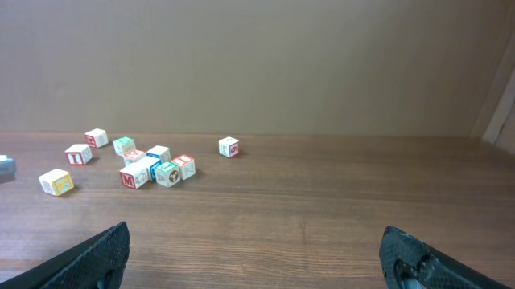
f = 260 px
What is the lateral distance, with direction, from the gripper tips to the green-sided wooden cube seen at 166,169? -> 0.147 meters left
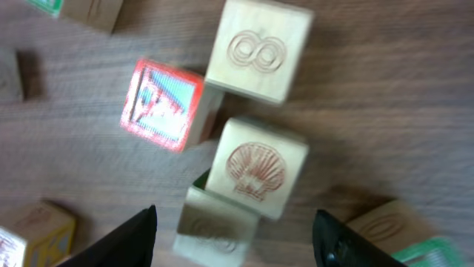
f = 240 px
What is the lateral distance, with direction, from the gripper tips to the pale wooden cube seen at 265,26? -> 0.010 meters right
